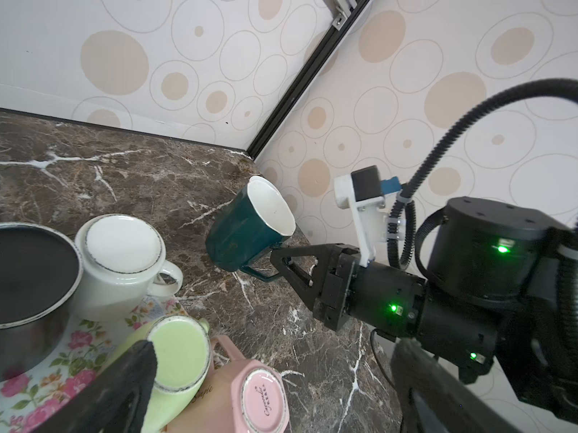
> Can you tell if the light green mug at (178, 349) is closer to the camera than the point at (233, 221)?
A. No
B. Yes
B
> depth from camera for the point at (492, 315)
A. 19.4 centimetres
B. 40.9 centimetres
A
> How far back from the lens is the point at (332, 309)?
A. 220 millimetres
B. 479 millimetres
A
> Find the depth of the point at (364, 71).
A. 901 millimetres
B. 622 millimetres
B
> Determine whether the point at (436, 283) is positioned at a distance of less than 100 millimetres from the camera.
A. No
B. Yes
A
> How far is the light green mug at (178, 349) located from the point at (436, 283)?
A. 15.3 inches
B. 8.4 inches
B
